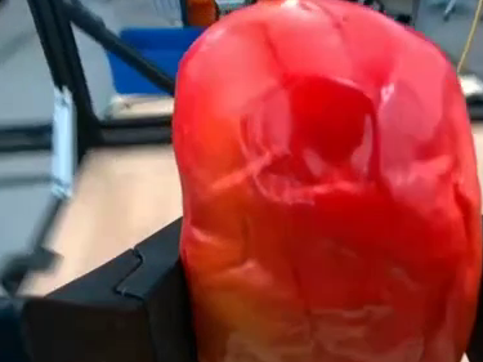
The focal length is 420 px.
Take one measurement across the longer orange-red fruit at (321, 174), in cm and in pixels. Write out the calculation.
Physical span: about 5.7 cm
Endpoints: (179, 174), (477, 174)
Span in the image = 477 - 179 = 298 px
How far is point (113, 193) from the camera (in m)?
0.576
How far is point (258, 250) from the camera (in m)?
0.071
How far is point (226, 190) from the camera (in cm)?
7.2
